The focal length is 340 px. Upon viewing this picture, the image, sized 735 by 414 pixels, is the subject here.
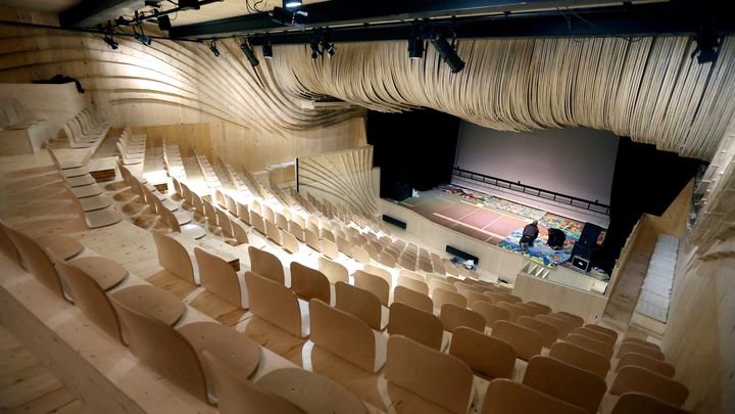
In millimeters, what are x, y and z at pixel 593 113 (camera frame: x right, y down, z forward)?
(2984, -1226, 4504)

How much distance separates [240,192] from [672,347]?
7.03 metres

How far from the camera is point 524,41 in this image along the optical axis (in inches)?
182

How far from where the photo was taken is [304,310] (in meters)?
2.31

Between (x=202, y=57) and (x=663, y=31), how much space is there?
29.3ft

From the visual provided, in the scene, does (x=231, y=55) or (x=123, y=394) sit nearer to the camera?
(x=123, y=394)

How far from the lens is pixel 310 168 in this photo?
10625 mm

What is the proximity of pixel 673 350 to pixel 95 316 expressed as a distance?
458cm

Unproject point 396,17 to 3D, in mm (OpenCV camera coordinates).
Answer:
(325, -2113, 3818)

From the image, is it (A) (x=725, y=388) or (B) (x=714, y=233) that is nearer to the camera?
(A) (x=725, y=388)

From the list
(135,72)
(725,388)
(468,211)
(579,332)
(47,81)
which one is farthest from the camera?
(468,211)

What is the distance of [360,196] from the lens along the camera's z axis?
1183 cm

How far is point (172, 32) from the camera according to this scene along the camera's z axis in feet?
25.1

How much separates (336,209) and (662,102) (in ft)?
24.9

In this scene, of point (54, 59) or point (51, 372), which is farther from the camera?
point (54, 59)

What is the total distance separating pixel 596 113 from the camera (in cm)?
447

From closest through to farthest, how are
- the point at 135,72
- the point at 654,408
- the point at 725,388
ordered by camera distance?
the point at 654,408 < the point at 725,388 < the point at 135,72

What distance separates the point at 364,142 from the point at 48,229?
401 inches

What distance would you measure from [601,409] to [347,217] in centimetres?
788

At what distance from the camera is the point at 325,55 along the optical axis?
707cm

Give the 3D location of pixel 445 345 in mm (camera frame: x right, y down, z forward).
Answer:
(510, 901, 2230)

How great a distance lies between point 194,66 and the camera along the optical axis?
8500 millimetres

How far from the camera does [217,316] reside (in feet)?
6.90
